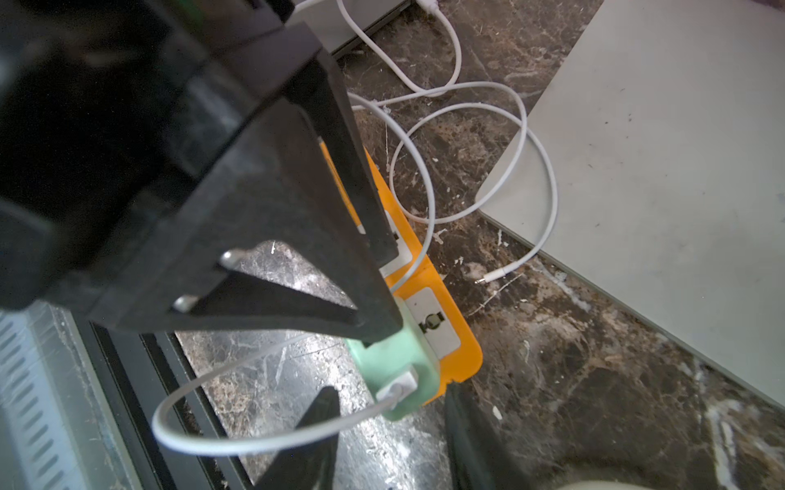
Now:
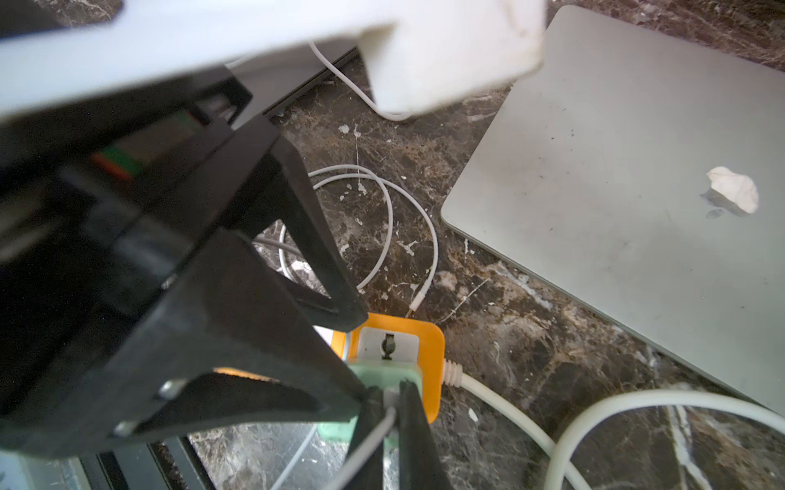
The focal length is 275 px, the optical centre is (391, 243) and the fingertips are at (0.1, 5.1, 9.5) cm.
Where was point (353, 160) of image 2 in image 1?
[381, 138]
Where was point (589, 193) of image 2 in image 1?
[644, 187]
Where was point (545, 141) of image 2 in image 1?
[597, 126]
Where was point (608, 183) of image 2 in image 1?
[667, 177]
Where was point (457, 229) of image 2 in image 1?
[491, 219]
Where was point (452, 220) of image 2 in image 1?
[486, 208]
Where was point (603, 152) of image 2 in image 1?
[665, 141]
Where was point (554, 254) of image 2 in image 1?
[598, 252]
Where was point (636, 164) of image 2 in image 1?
[703, 156]
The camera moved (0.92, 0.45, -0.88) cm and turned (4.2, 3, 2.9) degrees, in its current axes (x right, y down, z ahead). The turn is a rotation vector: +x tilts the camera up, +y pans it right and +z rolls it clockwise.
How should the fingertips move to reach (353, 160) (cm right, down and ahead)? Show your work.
Match in image 1: (381, 138)
Lens distortion: small
Corrected for the turn = (381, 138) rotated by (-4.2, -3, -2.9) degrees = (362, 161)
Shift in x = 362 - 353 = 9 px, too small to triangulate
Depth by eye ≈ 22.4 cm
Right of the camera ≈ -3.1 cm
Down from the camera ≈ -6.3 cm
From the fingertips = (right, down, depth) - fingertips = (-3.1, -6.3, 22.4) - (0.1, 5.1, 9.5) = (-3.2, -11.4, 12.9) cm
Would closing now pinch that exact spot? no
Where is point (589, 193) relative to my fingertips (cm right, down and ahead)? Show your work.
Match in image 1: (644, 187)
Lens distortion: small
Corrected for the turn = (644, 187) rotated by (-4.2, -3, -2.9) degrees = (613, 198)
Shift in x = 613 - 589 = 24 px
Pixels from centre = 613 - 391 = 222 px
Depth = (focal length * move right - pixels from centre * move ahead) / shift = (275 * 0.92 - 222 * (-0.88)) / 24 = (253 - (-195.36)) / 24 = 448.36 / 24 = 18.7 cm
Right of the camera ≈ 13.5 cm
Down from the camera ≈ -3.2 cm
From the fingertips = (right, down, depth) - fingertips = (13.5, -3.2, 18.7) - (0.1, 5.1, 9.5) = (13.4, -8.3, 9.2) cm
Would closing now pinch that exact spot? no
